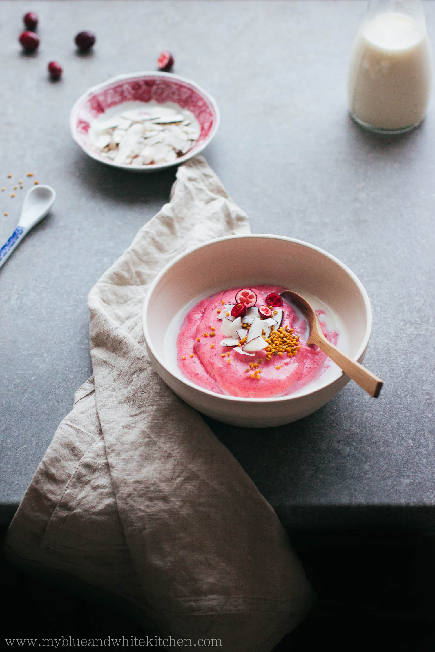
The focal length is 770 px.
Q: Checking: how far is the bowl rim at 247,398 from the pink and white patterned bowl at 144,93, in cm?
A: 44.4 centimeters
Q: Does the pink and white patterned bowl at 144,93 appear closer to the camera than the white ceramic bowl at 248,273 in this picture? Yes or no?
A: no
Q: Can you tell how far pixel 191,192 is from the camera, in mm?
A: 696 millimeters
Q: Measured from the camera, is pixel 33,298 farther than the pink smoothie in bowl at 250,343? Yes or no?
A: yes
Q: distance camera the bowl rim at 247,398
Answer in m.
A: 0.504 meters
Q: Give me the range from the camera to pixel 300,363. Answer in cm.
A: 52.9 centimeters
